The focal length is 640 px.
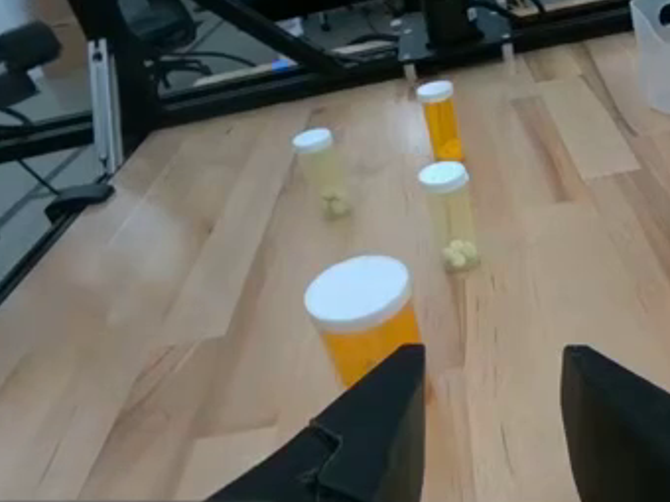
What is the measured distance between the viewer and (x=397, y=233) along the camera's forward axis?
1.408 ft

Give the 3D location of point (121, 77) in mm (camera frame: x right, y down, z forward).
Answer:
(-227, -188, 742)

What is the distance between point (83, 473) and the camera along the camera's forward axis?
325 mm

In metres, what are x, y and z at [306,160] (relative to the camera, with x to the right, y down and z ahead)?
(-0.018, -0.062, 0.446)

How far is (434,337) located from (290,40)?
1.626ft

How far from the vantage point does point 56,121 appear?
0.826 metres

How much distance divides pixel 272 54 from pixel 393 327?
0.638 m

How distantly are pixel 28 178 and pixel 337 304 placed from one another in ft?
1.928

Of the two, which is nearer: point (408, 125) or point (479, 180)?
point (479, 180)

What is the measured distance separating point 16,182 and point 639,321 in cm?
66.6

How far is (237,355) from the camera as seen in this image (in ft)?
1.210

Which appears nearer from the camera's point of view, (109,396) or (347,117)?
(109,396)

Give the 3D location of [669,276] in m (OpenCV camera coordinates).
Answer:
(0.175, 0.013, 0.312)

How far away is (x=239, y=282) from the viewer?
1.427ft

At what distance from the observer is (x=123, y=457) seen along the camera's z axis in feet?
1.070

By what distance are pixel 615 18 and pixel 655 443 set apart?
2.268 feet

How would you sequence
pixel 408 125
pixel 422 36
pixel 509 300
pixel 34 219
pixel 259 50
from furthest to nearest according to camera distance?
pixel 259 50
pixel 422 36
pixel 34 219
pixel 408 125
pixel 509 300

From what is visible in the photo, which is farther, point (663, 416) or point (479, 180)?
point (479, 180)

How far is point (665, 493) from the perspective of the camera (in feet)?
0.211

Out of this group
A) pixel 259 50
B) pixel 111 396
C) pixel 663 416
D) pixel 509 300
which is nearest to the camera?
pixel 663 416

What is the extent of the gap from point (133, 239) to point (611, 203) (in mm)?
365

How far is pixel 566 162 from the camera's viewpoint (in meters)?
0.447

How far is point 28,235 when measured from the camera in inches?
23.50
